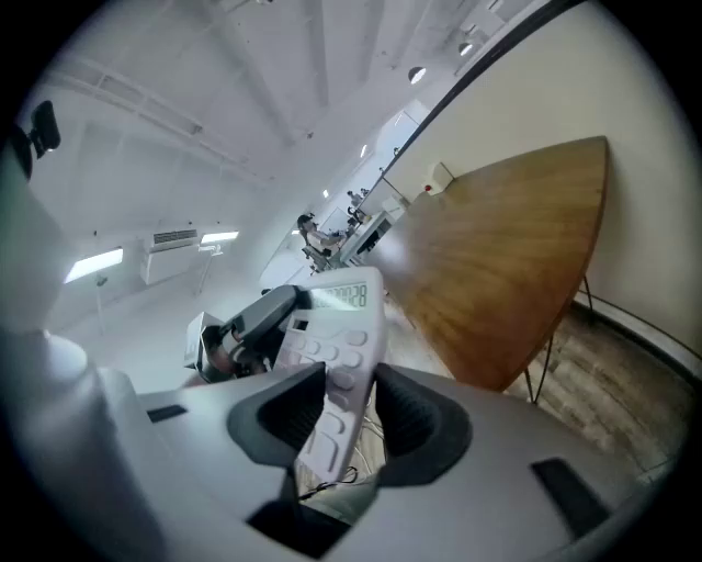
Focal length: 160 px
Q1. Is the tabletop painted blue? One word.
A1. No

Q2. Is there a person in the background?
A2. Yes, someone is sitting at a desk in the background.

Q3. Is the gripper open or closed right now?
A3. It's closed on a white calculator.

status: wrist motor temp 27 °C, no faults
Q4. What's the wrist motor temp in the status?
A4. 27 °C

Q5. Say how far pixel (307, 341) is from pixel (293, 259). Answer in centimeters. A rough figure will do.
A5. 567cm.

